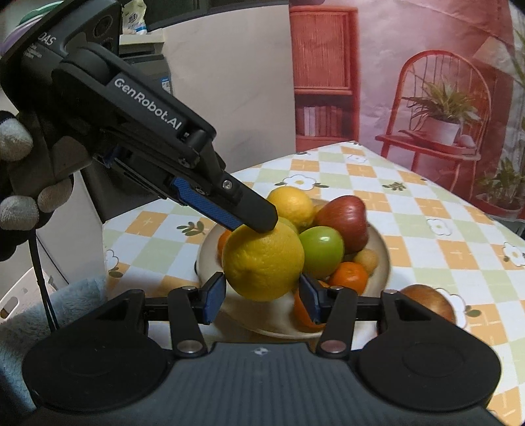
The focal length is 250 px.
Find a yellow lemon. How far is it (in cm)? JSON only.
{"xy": [261, 265], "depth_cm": 12.7}
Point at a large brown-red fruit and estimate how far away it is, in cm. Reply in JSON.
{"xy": [345, 213], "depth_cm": 22.4}
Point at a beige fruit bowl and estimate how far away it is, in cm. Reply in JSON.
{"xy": [272, 318], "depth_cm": 19.5}
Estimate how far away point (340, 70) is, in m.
0.620
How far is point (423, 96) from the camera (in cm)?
58.9
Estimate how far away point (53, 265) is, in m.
0.614
